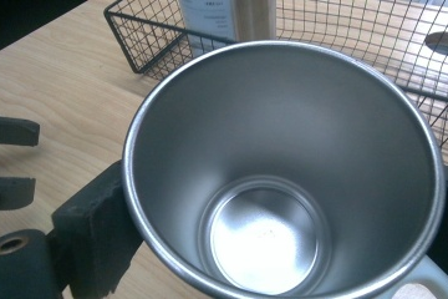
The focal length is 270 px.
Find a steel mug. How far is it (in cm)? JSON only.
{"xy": [279, 173], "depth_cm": 11.9}
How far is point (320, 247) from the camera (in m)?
0.10
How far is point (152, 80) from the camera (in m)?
0.32
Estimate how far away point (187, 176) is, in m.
0.10
